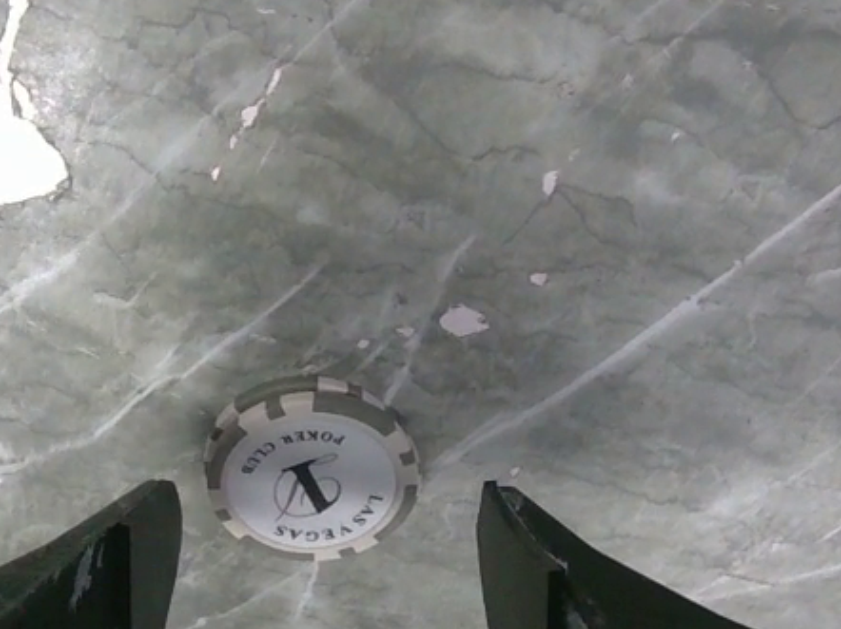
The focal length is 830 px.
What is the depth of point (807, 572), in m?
0.195
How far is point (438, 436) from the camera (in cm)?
16.4
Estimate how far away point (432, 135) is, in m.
0.130
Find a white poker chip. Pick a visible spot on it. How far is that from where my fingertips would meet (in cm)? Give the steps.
Where the fingertips would meet: at (329, 500), depth ≈ 14.9 cm
White poker chip: at (309, 447), depth ≈ 15.4 cm
Forward = object depth - fingertip depth = 15.4 - 14.9 = 0.5 cm
Right of the fingertips ≈ -0.4 cm
Down from the fingertips ≈ -0.9 cm
Straight-line distance = sqrt(forward^2 + right^2 + down^2) = sqrt(0.5^2 + (-0.4)^2 + (-0.9)^2) = 1.1 cm
